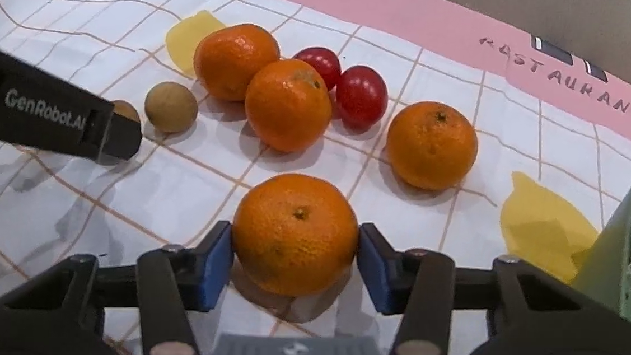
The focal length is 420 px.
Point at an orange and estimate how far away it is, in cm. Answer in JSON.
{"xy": [295, 229], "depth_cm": 12.6}
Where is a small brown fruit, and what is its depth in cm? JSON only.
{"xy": [170, 105], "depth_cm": 20.6}
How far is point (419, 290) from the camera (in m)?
0.080
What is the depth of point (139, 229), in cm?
17.2
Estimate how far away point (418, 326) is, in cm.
6.5
